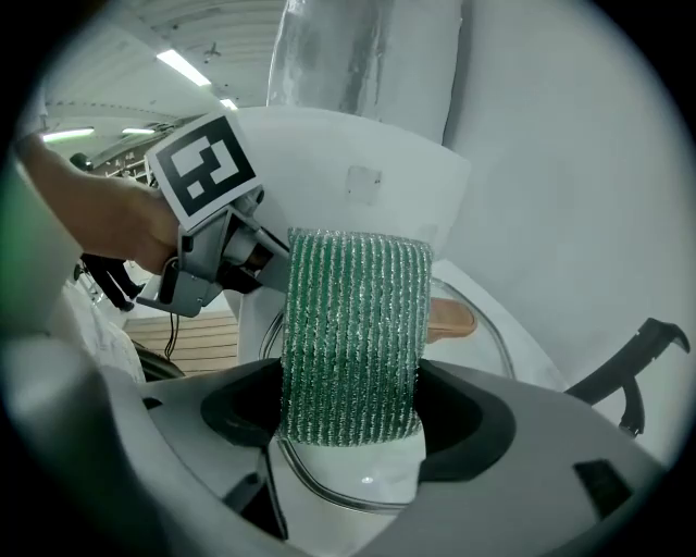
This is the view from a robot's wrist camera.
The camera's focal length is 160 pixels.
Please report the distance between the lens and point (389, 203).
27.3 cm
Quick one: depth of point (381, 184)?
24.6 cm
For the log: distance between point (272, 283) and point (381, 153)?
24.1 cm
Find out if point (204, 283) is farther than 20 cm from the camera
Nope
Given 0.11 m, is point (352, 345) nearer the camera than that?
Yep
